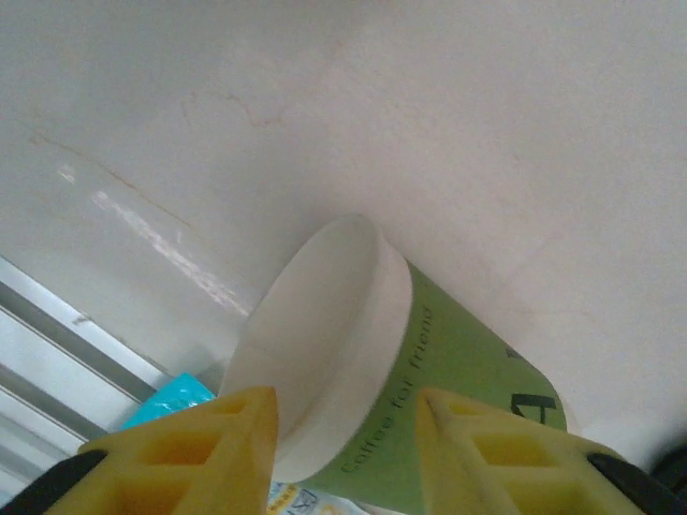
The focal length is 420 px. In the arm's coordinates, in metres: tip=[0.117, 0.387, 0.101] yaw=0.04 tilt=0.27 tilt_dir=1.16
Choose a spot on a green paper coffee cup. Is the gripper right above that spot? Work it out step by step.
Green paper coffee cup: at (366, 370)
Where the gripper would land: (347, 408)
Error right in the image ~ 0.004 m
Error up in the image ~ 0.008 m
Image right, in the arm's axes = (cos(yaw), sin(yaw)) = (cos(0.04), sin(0.04)) = (0.999, 0.040)
Image up, in the arm's axes = (-sin(yaw), cos(yaw)) = (-0.040, 0.999)
Move = error right * image right + error up * image up = 0.004 * (0.999, 0.040) + 0.008 * (-0.040, 0.999) = (0.004, 0.008) m
Goal = tip + move = (0.117, 0.387) + (0.004, 0.008) = (0.121, 0.395) m
Length of the move = sqrt(0.004**2 + 0.008**2) = 0.009 m
Lined up (within 0.02 m)? 0.009 < 0.02, so yes
